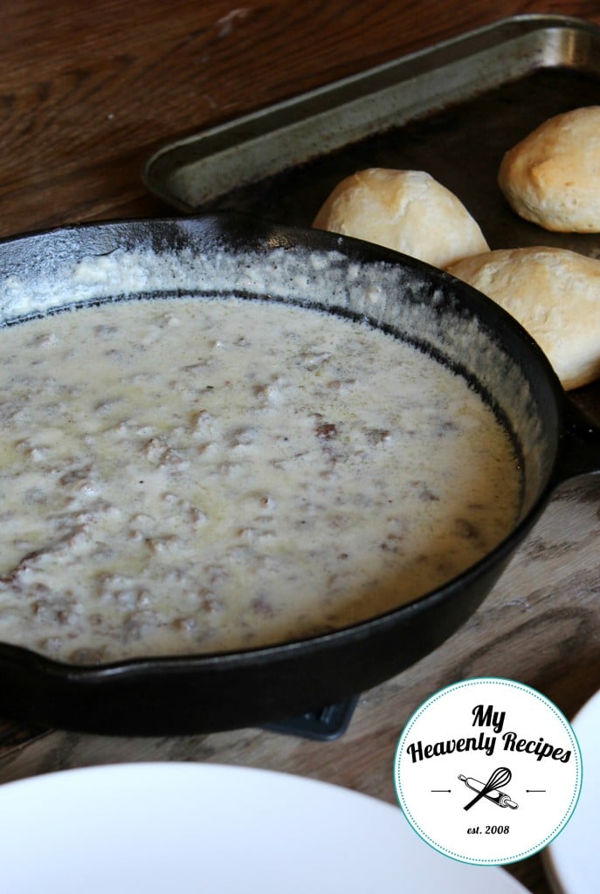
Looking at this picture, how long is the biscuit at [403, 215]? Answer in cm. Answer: The physical length of the biscuit at [403, 215] comes to roughly 7.0 centimeters.
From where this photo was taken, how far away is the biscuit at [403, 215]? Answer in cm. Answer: The biscuit at [403, 215] is at a depth of 70.4 centimeters.
